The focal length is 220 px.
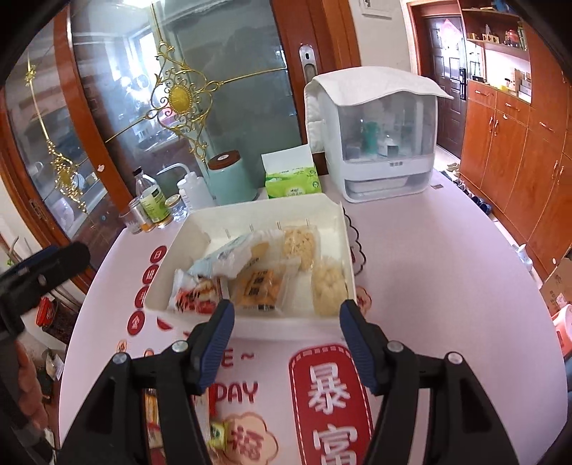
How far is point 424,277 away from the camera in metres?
0.322

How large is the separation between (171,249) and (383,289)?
38.3 centimetres

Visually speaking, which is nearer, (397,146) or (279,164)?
(397,146)

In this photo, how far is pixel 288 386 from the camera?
0.833 feet

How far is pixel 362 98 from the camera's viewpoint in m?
0.303

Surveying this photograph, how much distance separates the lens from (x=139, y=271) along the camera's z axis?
0.479 metres

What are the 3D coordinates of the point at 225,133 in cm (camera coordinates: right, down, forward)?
(-17.4, -31.7, 54.0)

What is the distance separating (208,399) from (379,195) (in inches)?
20.89

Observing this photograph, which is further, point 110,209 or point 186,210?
point 110,209

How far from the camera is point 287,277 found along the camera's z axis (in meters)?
0.340

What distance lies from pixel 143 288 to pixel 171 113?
46.7 cm

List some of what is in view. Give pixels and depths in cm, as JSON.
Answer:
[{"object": "round pink table", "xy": [446, 286], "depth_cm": 29.9}, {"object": "orange biscuit pack", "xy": [256, 288], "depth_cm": 32.5}, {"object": "white rectangular bin", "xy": [200, 218], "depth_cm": 45.0}]

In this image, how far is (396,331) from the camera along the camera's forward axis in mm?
275

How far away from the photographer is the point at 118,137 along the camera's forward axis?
46.8 centimetres

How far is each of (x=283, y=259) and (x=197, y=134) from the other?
0.448 meters

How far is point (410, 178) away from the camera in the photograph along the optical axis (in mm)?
446

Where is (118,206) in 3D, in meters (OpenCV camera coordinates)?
(-0.608, -0.142, 0.608)

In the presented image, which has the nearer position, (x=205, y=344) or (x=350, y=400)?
(x=205, y=344)
